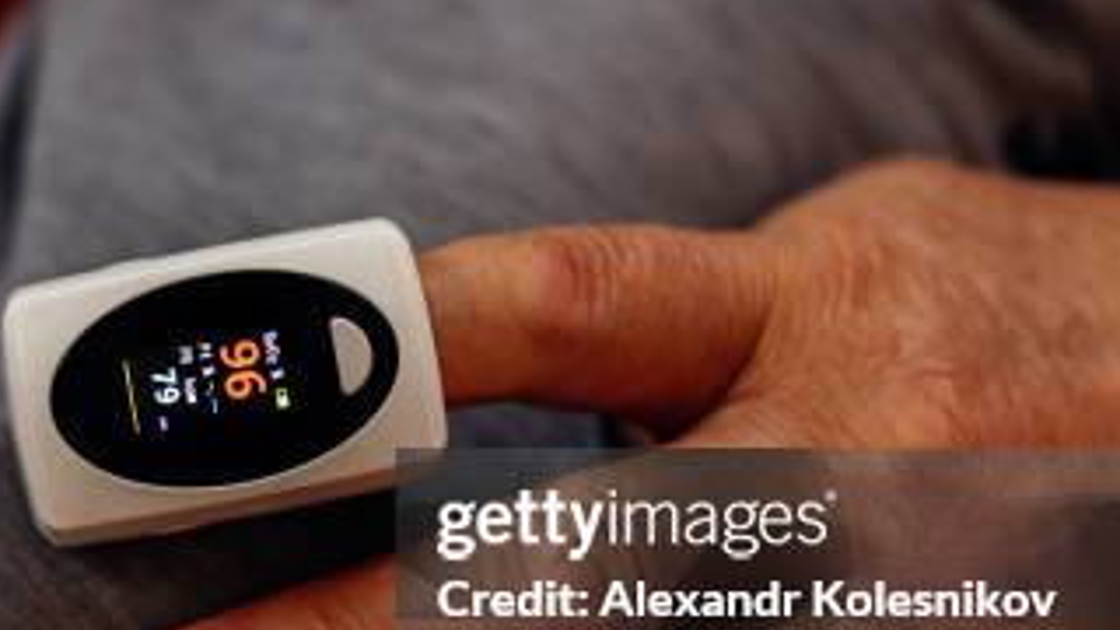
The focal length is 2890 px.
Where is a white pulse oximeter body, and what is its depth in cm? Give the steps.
Pixel: (222, 383)
Edge pixels: (12, 432), (432, 334)
Apparent size = sqrt((432 - 12)^2 + (432 - 334)^2) = 431 px
Physical size: about 5.8 cm
Depth = focal length * physical size / apparent size = 2890 * 5.8 / 431 = 38.9 cm
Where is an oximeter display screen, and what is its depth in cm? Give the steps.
Pixel: (225, 379)
Edge pixels: (54, 411), (393, 344)
Apparent size = sqrt((393 - 54)^2 + (411 - 344)^2) = 346 px
Physical size: about 4.6 cm
Depth = focal length * physical size / apparent size = 2890 * 4.6 / 346 = 38.4 cm
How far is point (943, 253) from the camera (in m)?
0.423
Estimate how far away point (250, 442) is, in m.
0.386
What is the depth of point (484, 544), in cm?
39.6
